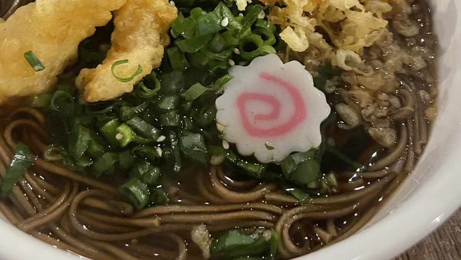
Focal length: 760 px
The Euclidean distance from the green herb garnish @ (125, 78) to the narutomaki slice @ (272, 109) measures five centimetres.
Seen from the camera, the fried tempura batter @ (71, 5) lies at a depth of twenty-seven centimetres.
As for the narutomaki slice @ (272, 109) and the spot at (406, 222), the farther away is the narutomaki slice @ (272, 109).
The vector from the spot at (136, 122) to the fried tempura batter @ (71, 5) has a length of five centimetres.
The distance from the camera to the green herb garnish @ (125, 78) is twenty-seven centimetres.
